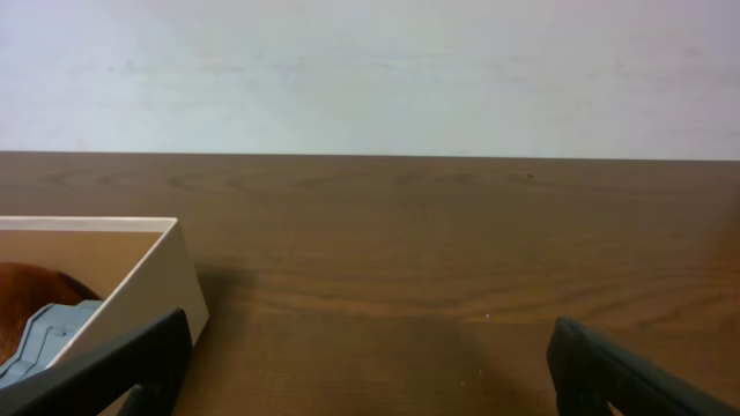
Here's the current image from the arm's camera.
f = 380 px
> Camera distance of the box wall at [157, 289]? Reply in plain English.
Around 24.5 cm.
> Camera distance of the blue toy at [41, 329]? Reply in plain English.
Around 21.6 cm.
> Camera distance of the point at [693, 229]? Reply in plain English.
Around 42.6 cm.
